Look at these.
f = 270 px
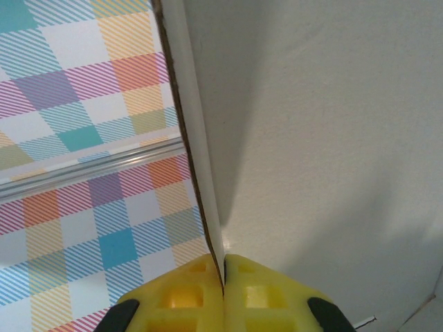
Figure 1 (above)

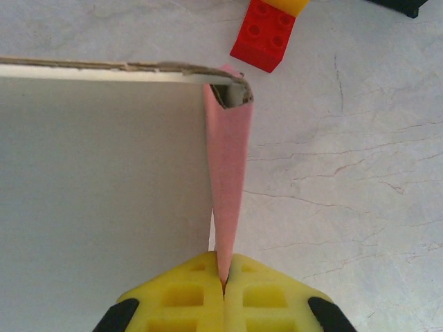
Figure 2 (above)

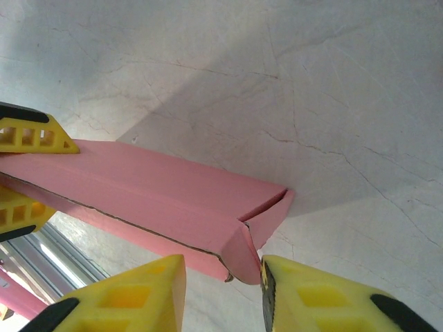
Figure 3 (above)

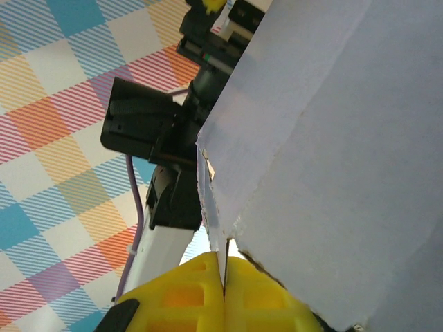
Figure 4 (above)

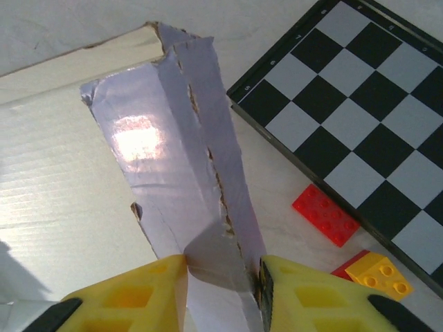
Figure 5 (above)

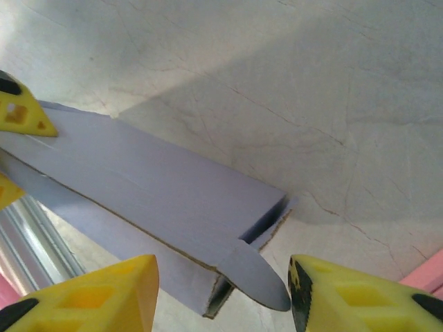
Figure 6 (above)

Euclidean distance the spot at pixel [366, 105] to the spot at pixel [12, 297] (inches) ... 16.7
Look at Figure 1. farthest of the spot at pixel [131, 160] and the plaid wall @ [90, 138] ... spot at pixel [131, 160]
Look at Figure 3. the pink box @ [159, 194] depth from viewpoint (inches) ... 5.0
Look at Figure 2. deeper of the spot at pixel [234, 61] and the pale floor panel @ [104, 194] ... spot at pixel [234, 61]
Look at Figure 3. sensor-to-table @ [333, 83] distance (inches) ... 8.3
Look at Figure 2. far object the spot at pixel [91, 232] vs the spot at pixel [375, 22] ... spot at pixel [375, 22]
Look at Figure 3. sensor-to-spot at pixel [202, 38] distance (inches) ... 10.0
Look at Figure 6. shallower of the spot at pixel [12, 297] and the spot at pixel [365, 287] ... spot at pixel [365, 287]
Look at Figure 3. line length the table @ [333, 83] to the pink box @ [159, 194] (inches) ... 6.4
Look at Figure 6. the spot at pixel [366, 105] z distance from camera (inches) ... 8.0
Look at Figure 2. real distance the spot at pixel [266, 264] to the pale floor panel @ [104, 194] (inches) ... 4.3
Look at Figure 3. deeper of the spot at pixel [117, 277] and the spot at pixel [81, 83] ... spot at pixel [81, 83]
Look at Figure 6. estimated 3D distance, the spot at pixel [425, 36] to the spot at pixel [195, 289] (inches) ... 8.8
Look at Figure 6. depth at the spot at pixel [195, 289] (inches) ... 3.8
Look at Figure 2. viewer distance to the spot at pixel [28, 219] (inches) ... 5.9
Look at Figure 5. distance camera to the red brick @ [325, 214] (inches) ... 10.9
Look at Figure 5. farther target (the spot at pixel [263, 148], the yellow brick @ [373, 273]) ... spot at pixel [263, 148]
